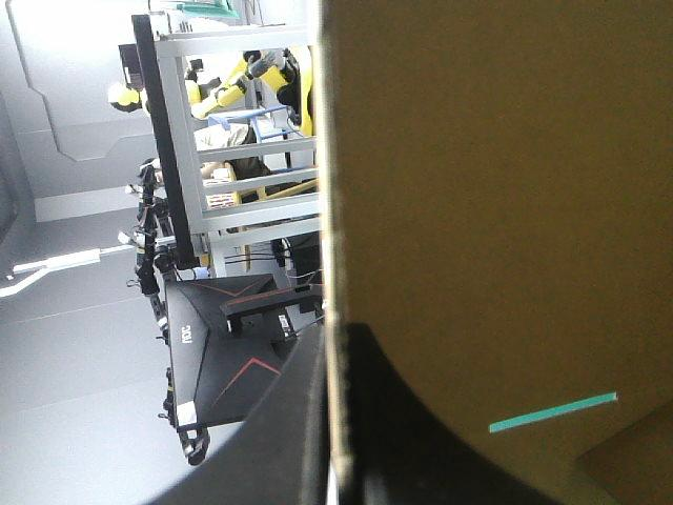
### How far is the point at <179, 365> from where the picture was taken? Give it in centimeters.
145.7cm

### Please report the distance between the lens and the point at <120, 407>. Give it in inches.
117.5in

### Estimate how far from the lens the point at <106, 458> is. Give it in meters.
2.713m

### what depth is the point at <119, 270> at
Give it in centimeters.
412.7cm

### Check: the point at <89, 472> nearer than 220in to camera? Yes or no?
Yes

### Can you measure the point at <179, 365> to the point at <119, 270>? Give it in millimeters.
2950mm

